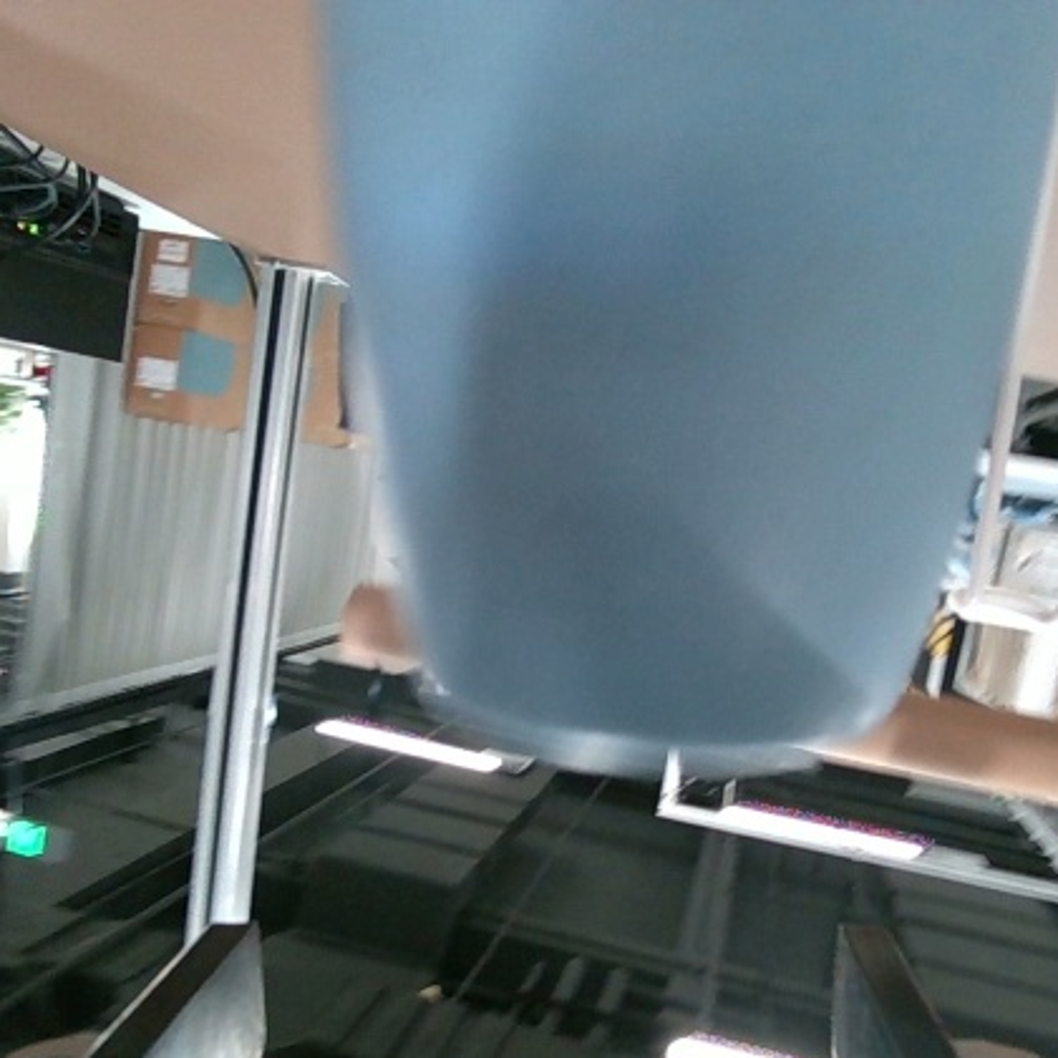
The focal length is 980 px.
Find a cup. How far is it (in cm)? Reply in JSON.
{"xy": [688, 379], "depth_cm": 10.7}
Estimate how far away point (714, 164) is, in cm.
10.3
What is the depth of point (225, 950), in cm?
13.7
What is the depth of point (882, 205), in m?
0.106
